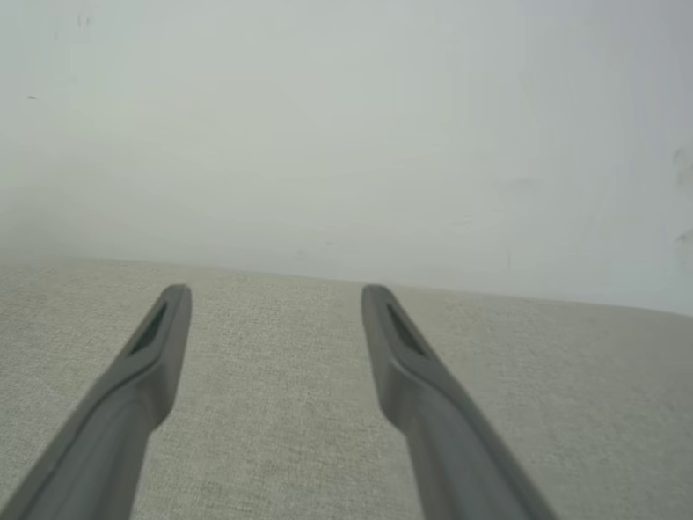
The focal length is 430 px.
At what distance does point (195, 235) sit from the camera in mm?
606

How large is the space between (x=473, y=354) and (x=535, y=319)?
93 mm

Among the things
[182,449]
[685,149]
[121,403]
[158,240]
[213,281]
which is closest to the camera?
[121,403]

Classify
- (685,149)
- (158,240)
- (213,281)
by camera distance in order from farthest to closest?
(158,240) → (685,149) → (213,281)

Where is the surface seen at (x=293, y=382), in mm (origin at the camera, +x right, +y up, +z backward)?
(-38, -87, -302)

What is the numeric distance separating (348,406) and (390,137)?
34.7cm

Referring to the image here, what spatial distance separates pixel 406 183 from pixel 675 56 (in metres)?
0.289

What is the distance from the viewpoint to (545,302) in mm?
463

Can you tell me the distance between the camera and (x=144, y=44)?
0.491m

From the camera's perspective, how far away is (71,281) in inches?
15.92

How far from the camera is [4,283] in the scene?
0.391 meters

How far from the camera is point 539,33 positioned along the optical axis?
0.475 metres

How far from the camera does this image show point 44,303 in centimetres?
36.2

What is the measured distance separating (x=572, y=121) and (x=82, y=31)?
58.5cm

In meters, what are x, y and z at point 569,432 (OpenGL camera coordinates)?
(0.141, -0.110, -0.294)

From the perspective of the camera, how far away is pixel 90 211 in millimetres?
599

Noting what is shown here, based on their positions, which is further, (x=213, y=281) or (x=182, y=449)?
(x=213, y=281)

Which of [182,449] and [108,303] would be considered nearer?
[182,449]

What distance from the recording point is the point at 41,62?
19.85 inches

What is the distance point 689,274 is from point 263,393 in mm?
564

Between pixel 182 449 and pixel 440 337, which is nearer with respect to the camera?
pixel 182 449

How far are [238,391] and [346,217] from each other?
1.104 ft

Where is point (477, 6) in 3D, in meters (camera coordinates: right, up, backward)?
(0.132, 0.259, -0.466)
